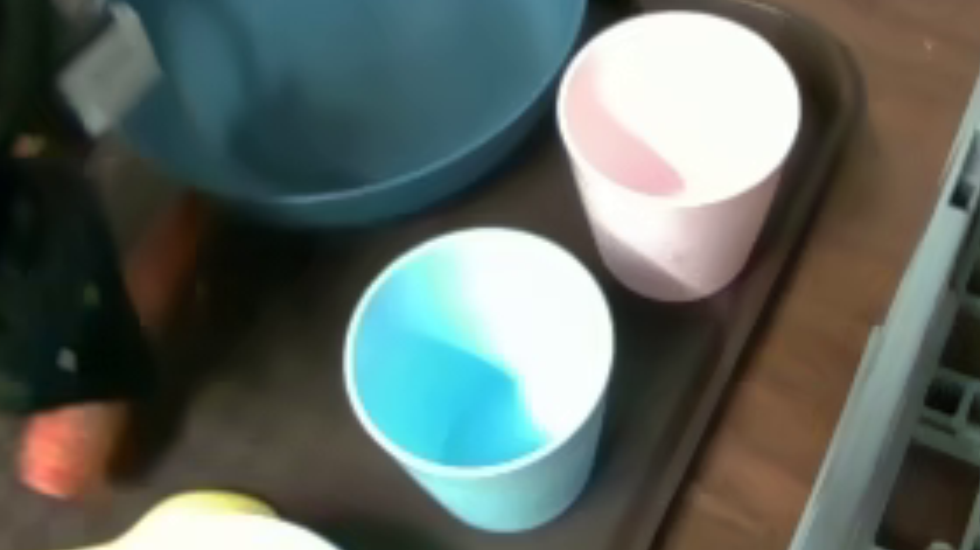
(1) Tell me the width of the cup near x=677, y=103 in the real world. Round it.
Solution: about 7 centimetres
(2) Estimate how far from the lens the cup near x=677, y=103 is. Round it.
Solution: about 39 centimetres
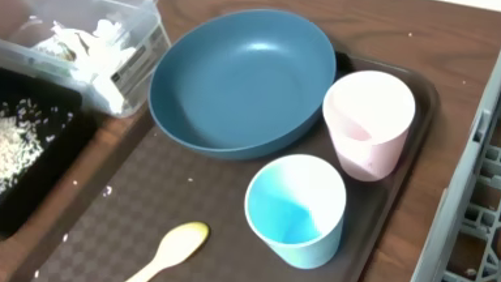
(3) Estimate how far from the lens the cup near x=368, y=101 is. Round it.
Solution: about 38 centimetres
